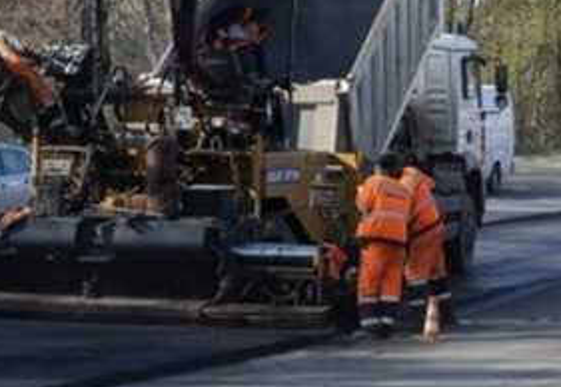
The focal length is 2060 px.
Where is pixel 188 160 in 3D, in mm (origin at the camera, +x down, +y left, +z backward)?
(-292, 816, -18302)

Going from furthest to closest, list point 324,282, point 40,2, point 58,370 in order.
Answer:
point 40,2
point 324,282
point 58,370

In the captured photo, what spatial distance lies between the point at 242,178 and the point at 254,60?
111 cm

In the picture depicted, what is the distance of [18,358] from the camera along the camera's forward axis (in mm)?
15578

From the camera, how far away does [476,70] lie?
26485mm

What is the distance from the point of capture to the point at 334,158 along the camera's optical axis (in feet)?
61.3

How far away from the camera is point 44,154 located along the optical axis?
1838cm

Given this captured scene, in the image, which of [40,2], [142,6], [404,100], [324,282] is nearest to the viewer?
[324,282]

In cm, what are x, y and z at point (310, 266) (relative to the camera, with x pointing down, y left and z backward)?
(62, -25, -1749)

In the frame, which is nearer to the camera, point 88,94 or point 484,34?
point 88,94

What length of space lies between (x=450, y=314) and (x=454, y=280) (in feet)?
14.3

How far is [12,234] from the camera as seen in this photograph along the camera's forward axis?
715 inches

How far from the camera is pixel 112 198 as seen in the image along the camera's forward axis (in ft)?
60.7

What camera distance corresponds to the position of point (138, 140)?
18.6 metres

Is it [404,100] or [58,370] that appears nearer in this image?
[58,370]

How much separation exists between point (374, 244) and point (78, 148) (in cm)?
285

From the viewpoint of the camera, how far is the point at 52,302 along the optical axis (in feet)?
58.8

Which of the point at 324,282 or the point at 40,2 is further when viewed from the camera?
the point at 40,2

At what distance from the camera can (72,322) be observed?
18030 millimetres

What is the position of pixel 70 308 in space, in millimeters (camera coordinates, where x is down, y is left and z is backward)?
(996, 1817, -17851)

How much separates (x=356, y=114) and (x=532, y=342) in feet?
9.52

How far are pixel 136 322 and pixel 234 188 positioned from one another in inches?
57.3

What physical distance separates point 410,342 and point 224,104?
8.72 ft
